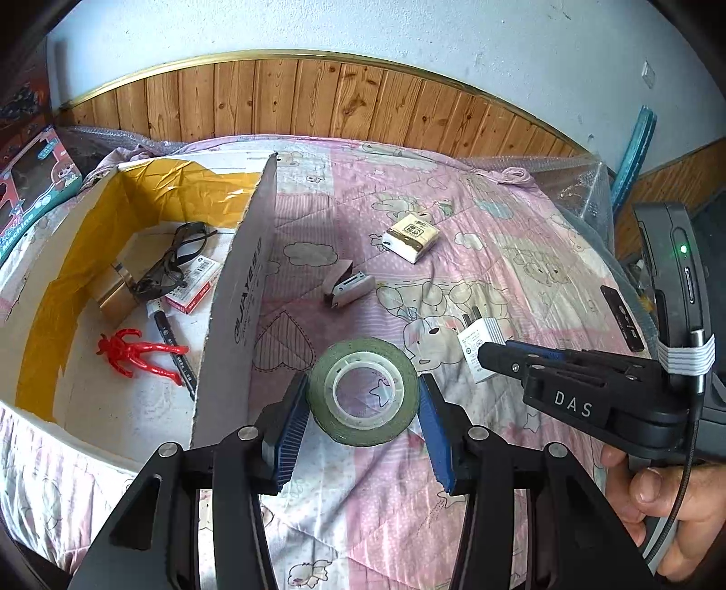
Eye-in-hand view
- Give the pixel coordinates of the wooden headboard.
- 317,100
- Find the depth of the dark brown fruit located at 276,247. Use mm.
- This photo doesn't show any dark brown fruit.
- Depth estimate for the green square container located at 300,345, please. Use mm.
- I can't tell, because I don't see any green square container.
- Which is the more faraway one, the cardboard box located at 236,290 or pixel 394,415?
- The cardboard box located at 236,290
